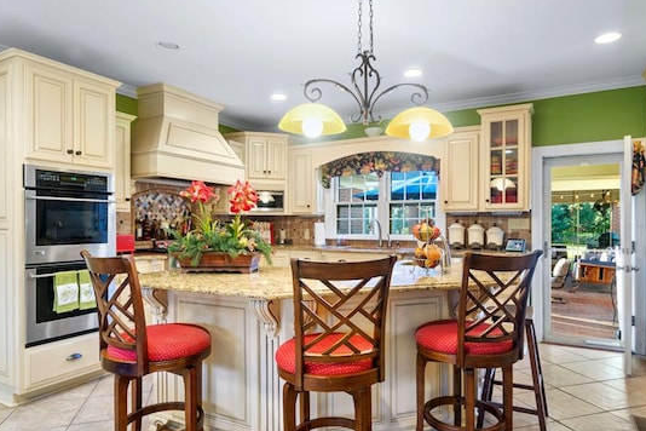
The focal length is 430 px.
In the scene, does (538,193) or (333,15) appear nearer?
(333,15)

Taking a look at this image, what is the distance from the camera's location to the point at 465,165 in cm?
464

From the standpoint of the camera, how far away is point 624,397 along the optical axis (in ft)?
9.91

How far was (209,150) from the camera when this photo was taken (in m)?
4.75

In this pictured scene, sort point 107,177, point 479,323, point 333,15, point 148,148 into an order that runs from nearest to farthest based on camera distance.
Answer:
point 479,323 < point 333,15 < point 107,177 < point 148,148

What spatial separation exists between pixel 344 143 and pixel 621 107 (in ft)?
9.55

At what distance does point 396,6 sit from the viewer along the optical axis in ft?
9.10

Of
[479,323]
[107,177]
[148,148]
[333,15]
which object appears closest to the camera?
[479,323]

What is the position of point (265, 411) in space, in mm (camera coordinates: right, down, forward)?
(-299, 1021, 2232)

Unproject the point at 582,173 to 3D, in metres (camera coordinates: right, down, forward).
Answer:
(2.68, -0.43, 4.40)

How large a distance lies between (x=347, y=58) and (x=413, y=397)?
2.68 m

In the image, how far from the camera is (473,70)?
12.8ft

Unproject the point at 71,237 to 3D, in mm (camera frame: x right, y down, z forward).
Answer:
(-1878, 169, 3260)

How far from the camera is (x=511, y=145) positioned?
4.39m

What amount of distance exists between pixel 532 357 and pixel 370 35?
2.28m

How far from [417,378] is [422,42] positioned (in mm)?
2463

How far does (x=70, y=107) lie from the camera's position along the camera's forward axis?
327 centimetres

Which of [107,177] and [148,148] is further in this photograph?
[148,148]

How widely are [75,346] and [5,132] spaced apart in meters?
1.61

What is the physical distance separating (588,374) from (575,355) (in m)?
0.55

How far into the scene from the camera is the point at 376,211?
5.60m

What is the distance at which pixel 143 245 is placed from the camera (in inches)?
186

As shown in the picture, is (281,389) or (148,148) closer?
(281,389)
